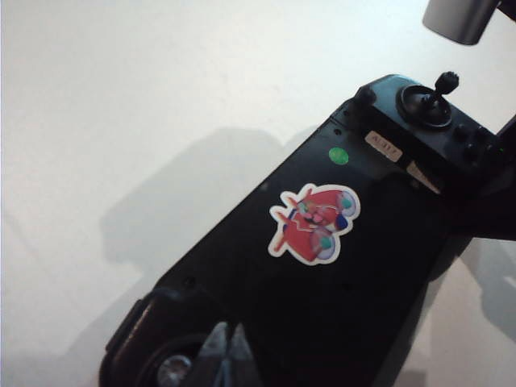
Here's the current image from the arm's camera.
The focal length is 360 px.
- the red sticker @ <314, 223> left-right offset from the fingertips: 1.2 inches to the right
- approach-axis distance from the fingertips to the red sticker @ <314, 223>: 2.6 inches
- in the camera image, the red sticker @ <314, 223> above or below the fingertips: above
